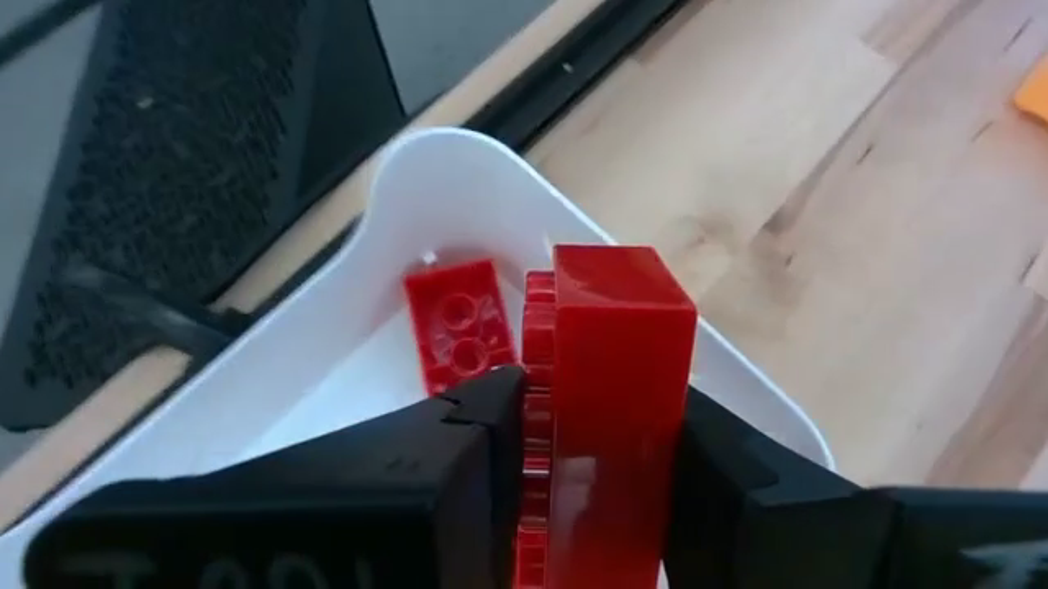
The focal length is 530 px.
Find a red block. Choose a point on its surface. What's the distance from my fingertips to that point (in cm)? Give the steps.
Where the fingertips would meet: at (578, 392), depth ~ 11.0 cm
Red block: at (464, 337), depth ~ 18.0 cm
Forward = object depth - fingertip depth = 18.0 - 11.0 = 7.0 cm
Right of the fingertips ~ -3.2 cm
Down from the fingertips ~ -0.6 cm
Total distance = sqrt(forward**2 + right**2 + down**2) = sqrt(7.0**2 + (-3.2)**2 + (-0.6)**2) = 7.7 cm
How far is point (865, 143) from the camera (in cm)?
23.6
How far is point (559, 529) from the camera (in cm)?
8.6
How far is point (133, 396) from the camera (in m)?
0.197
